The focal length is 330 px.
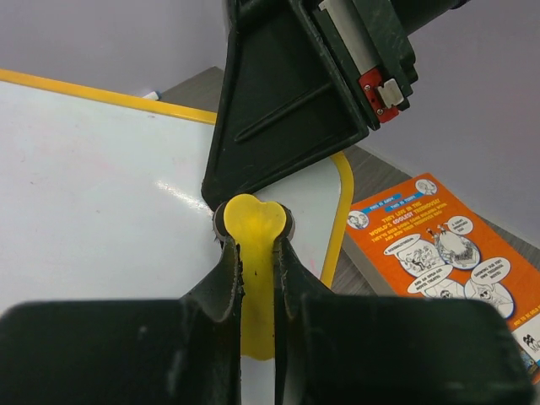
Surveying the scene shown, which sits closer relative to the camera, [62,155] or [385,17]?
[385,17]

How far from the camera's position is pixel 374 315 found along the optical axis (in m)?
0.034

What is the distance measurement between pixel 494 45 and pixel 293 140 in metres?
0.269

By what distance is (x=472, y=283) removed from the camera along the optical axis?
28.4 cm

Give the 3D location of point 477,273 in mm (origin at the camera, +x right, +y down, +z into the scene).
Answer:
(182, 61, 289)

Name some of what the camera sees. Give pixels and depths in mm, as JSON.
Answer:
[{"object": "yellow eraser", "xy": [253, 223], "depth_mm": 135}]

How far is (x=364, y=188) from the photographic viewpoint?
387mm

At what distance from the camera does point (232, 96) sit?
0.452ft

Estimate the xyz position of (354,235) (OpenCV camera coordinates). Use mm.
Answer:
(81, 30, 318)

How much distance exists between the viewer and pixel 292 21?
0.396ft

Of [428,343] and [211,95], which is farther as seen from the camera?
[211,95]

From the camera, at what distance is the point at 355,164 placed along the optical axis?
41.3 centimetres

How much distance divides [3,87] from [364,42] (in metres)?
0.188

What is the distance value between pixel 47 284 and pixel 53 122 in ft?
0.295

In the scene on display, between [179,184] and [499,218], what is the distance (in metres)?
0.349

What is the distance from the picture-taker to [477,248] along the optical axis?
0.305 m

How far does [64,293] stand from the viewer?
0.183 metres

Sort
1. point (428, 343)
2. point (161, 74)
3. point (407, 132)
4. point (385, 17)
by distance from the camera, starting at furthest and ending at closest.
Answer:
point (161, 74) > point (407, 132) > point (385, 17) > point (428, 343)
